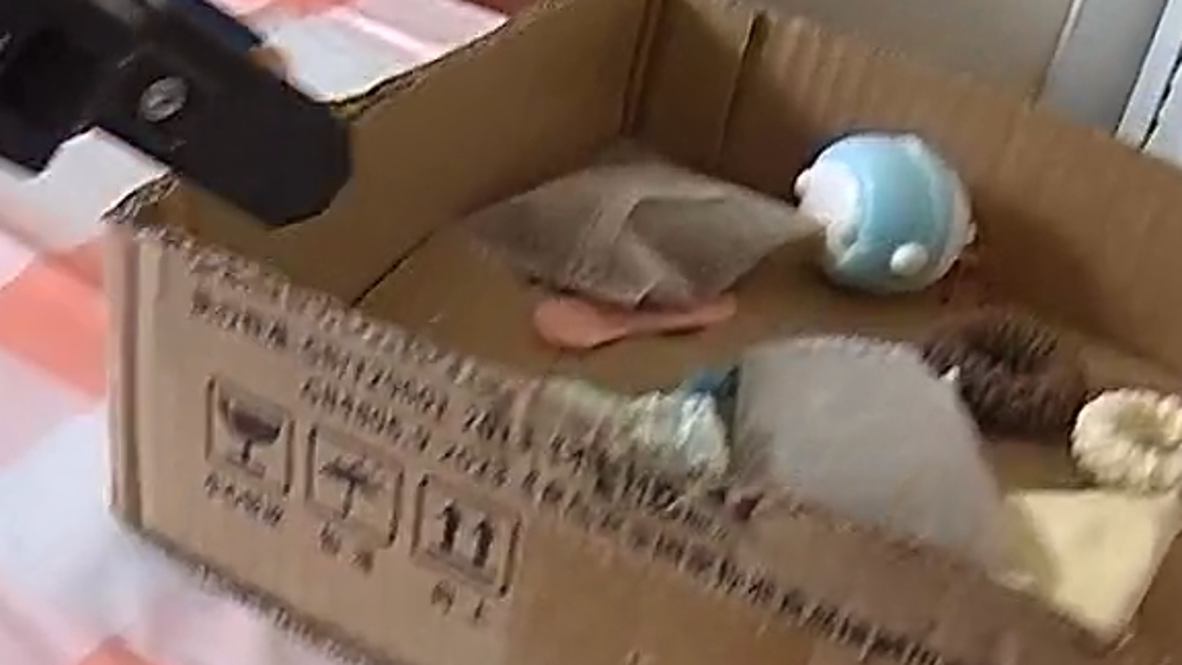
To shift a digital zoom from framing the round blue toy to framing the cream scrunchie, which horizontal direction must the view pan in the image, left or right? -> right
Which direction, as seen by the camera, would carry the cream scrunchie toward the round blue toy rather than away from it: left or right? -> left
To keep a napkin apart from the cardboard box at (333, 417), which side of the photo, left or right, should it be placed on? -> right
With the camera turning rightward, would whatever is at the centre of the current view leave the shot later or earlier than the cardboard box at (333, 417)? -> later
